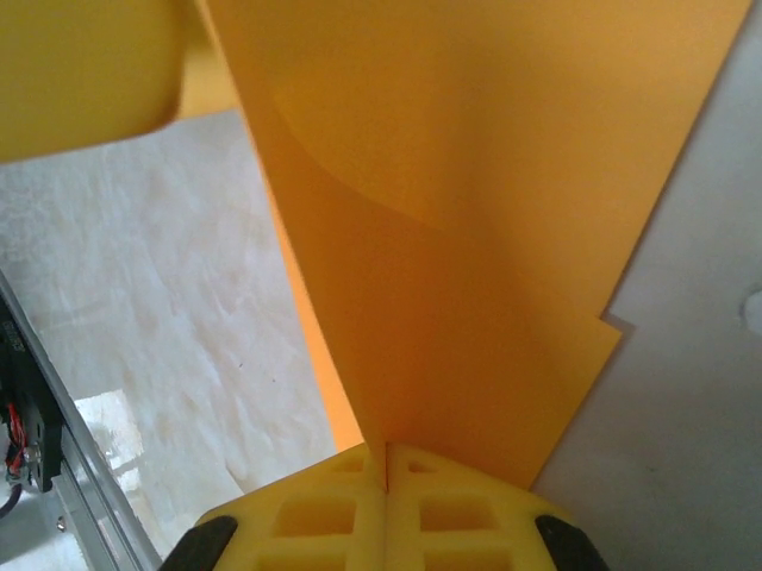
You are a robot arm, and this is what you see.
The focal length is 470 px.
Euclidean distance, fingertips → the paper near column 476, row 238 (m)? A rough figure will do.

0.05 meters.

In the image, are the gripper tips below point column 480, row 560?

No.

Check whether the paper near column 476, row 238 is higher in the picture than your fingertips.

Yes.

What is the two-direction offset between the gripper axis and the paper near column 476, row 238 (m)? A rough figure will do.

0.02 meters to the right / 0.05 meters up.

